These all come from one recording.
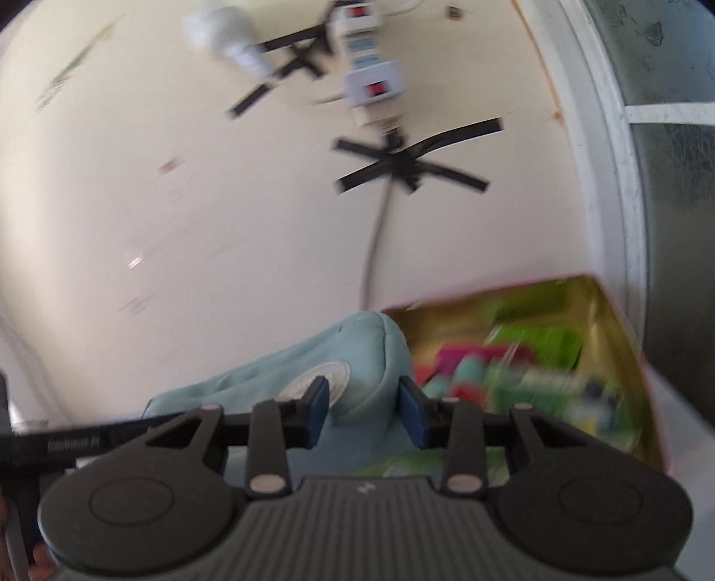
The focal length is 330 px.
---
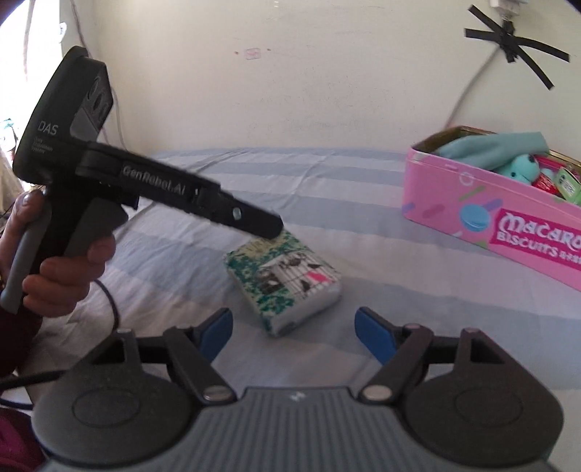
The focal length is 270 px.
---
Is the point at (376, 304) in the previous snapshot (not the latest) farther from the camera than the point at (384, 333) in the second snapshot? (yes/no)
Yes

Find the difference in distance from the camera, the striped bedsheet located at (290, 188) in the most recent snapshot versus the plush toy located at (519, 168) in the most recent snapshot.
13.2 cm

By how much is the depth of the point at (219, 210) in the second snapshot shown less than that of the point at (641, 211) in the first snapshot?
18.8 cm

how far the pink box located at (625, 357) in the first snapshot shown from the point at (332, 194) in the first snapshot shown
38.9 cm

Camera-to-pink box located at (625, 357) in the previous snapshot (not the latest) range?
22.8 cm

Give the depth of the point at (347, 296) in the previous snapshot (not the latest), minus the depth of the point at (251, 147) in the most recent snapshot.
-9.9 cm

